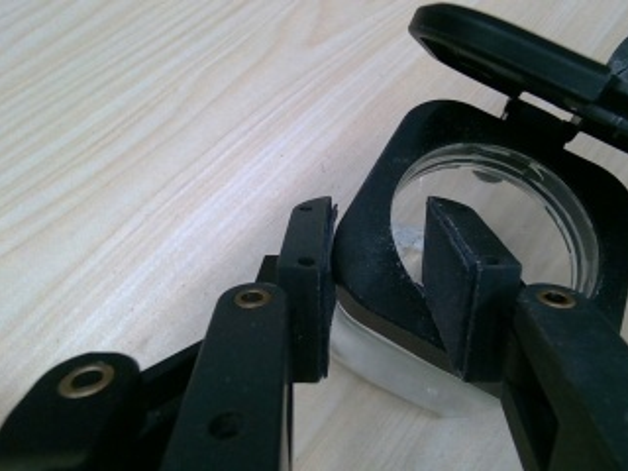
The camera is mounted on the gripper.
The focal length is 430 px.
<question>From where this photo was taken, how far away is point column 61, row 195, in cm?</question>
<answer>It's 20cm away.</answer>
<question>in the picture how much farther away point column 297, row 48 is than point column 289, row 154
Report lengths in cm.</question>
<answer>Point column 297, row 48 is 3cm farther back.</answer>
<question>Say the depth of point column 369, row 128. Report lengths in cm.</question>
<answer>Looks like 23cm.</answer>
<question>Distance of point column 362, row 79 from the lens, in cm?</question>
<answer>That's 24cm.</answer>
<question>Give me the depth of point column 470, row 53. Report lengths in cm.</question>
<answer>Looks like 11cm.</answer>
